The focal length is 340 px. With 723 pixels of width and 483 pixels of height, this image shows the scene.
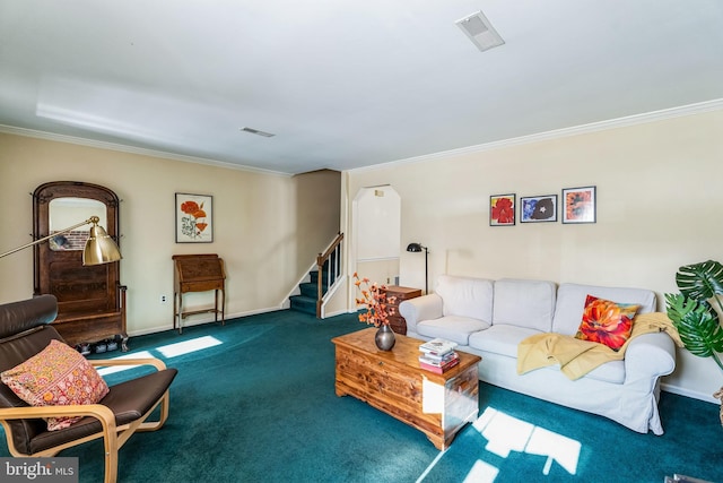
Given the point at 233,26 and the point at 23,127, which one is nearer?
the point at 233,26

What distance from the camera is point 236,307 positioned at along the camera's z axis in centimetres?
573

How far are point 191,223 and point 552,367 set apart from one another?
4989 mm

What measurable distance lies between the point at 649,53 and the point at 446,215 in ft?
8.90

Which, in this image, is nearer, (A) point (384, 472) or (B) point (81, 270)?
(A) point (384, 472)

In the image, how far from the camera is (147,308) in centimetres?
478

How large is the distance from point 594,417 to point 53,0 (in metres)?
4.31

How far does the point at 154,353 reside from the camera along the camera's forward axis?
13.2 ft

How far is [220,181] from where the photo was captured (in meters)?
5.48

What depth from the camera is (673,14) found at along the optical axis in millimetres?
1735

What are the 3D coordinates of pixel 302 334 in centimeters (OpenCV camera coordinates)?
(-84, 131, 476)

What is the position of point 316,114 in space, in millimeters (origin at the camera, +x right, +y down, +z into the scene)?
(-424, -1203, 3201)

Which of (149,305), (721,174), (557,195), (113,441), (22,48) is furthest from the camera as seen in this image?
(149,305)

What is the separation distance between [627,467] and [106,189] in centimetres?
571

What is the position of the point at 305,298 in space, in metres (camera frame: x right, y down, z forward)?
(-1.04, 1.05, 6.25)

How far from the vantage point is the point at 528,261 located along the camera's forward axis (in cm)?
390

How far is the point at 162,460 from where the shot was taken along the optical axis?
82.7 inches

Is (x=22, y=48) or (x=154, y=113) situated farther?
(x=154, y=113)

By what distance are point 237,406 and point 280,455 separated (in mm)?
785

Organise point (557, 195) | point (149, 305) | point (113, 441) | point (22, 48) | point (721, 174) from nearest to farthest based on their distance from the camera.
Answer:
point (113, 441) < point (22, 48) < point (721, 174) < point (557, 195) < point (149, 305)

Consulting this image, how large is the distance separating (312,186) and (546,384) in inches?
207

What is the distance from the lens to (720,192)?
288 centimetres

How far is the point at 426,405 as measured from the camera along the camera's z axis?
7.52ft
